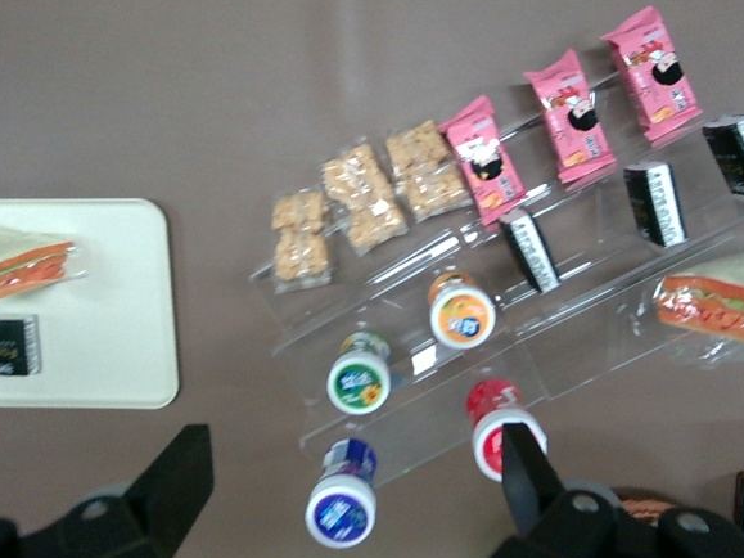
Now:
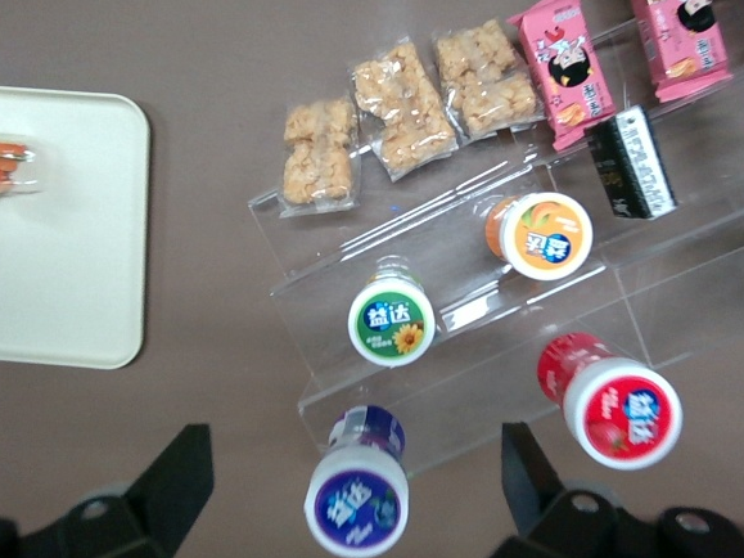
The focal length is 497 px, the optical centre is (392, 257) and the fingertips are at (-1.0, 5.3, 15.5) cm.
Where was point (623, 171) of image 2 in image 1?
[520, 260]
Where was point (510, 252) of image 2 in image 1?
[437, 331]
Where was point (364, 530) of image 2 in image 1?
[346, 530]
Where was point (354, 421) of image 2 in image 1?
[338, 453]
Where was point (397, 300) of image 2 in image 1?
[361, 369]
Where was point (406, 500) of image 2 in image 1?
[373, 508]
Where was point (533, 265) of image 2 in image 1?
[454, 339]
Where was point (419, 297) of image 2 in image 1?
[377, 365]
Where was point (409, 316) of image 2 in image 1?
[371, 379]
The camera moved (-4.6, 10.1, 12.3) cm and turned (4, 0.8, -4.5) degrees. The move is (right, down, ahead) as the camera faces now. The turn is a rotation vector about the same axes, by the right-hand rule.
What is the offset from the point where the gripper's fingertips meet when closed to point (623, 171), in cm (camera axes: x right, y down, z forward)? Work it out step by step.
Same point in image 1: (520, 260)
Lens distortion: small
Corrected for the turn = (520, 260) rotated by (-4, -0.8, 4.5) degrees = (511, 304)
Parallax in y = 304 - 171 = 133 px
Pixels from centre = 304 - 257 = 47 px
Depth = (focal length × move down - pixels from centre × move ahead) / parallax = (497 × 10.1 - 47 × 12.3) / 133 = (5019.7 - 578.1) / 133 = 4441.6 / 133 = 33.4 cm
Right of the camera ≈ 15.7 cm
Down from the camera ≈ -5.9 cm
Offset = (right, down, depth) - fingertips = (15.7, -5.9, 33.4) - (-1.0, 5.3, 15.5) = (16.7, -11.2, 17.9) cm
Would the fingertips close on that exact spot? no
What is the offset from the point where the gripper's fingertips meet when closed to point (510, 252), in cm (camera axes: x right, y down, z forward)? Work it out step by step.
Same point in image 1: (437, 331)
Lens distortion: small
Corrected for the turn = (437, 331) rotated by (-4, -0.8, 4.5) degrees = (423, 370)
Parallax in y = 370 - 252 = 118 px
Pixels from centre = 370 - 257 = 113 px
Depth = (focal length × move down - pixels from centre × move ahead) / parallax = (497 × 10.1 - 113 × 12.3) / 118 = (5019.7 - 1389.9) / 118 = 3629.8 / 118 = 30.8 cm
Right of the camera = (x - centre x) × depth / focal length = (510 - 392) × 30.8 / 497 = 7.3 cm
Down from the camera = (y - centre y) × depth / focal length = (252 - 257) × 30.8 / 497 = -0.3 cm
Offset = (right, down, depth) - fingertips = (7.3, -0.3, 30.8) - (-1.0, 5.3, 15.5) = (8.3, -5.6, 15.3) cm
Would the fingertips close on that exact spot? no
